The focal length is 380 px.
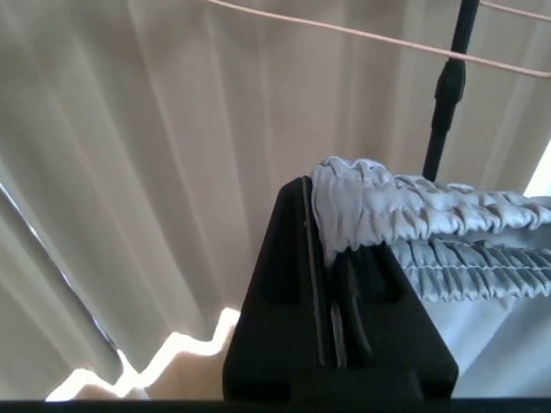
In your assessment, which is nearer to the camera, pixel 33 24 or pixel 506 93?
pixel 33 24

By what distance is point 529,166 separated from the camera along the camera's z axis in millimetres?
1164

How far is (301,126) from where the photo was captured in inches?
30.69

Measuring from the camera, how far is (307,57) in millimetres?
696

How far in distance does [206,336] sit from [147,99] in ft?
2.220

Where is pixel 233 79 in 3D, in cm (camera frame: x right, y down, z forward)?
(-7.2, -21.8, 65.3)

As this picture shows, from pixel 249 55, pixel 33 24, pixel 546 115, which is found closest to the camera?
pixel 33 24

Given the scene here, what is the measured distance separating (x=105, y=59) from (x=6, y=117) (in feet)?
0.551

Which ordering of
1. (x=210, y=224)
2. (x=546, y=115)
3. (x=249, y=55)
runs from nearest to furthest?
(x=249, y=55)
(x=210, y=224)
(x=546, y=115)

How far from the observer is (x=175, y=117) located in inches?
26.76

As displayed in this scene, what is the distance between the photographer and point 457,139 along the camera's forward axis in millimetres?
960

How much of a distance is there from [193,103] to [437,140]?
0.404m

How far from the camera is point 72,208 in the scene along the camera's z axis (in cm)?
70.8

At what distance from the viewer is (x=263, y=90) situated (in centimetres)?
70.7

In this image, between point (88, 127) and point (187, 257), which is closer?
point (88, 127)

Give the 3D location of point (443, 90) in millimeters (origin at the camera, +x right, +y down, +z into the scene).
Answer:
(222, -155, 499)

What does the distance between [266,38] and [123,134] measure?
0.291m

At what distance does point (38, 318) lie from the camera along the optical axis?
857 mm

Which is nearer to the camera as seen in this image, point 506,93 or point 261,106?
point 261,106

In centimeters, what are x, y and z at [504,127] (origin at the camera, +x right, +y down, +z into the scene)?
(61.2, -21.2, 100.4)

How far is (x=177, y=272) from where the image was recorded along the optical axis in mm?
860

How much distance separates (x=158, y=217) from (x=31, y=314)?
384 millimetres

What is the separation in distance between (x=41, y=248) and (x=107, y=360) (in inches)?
15.70
